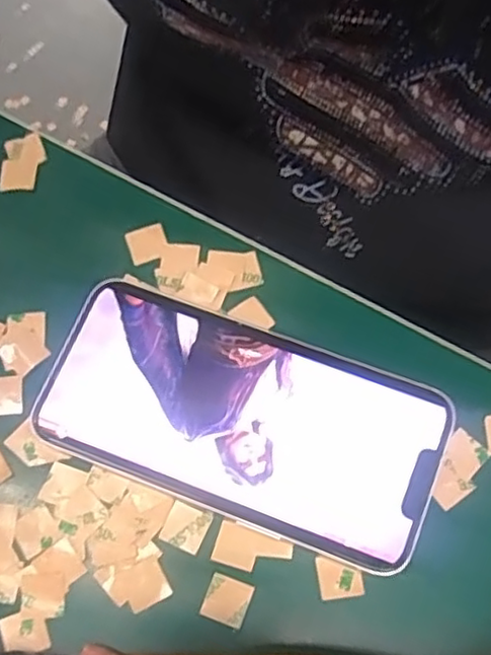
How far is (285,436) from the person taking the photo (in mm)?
236

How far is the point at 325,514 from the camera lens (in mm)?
225

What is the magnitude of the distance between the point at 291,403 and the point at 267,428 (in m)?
0.013

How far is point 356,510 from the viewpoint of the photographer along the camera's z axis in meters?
0.225

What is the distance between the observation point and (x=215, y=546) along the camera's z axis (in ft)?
0.750

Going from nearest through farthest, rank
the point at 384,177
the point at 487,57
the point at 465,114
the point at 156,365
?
the point at 487,57, the point at 465,114, the point at 156,365, the point at 384,177

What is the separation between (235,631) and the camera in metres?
0.217

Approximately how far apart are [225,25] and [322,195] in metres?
0.086

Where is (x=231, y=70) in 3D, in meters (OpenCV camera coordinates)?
(-0.006, -0.113, 0.317)

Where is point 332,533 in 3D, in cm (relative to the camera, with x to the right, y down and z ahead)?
(3.0, 7.1, 22.2)

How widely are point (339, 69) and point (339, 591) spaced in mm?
190

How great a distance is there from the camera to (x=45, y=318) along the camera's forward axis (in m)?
0.267

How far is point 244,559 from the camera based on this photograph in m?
0.227

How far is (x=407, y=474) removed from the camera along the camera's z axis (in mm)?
230

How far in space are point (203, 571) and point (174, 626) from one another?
0.021m

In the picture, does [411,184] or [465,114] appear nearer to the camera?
[465,114]

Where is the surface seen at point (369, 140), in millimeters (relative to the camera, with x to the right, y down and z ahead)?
(48, -71, 272)

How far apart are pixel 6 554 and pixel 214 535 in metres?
0.075

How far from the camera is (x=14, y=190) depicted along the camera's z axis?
0.964 ft

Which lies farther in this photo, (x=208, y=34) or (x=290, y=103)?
(x=290, y=103)

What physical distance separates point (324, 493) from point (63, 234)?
15.1 cm

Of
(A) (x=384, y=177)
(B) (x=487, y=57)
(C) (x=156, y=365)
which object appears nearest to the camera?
(B) (x=487, y=57)

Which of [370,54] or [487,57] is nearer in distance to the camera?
[487,57]
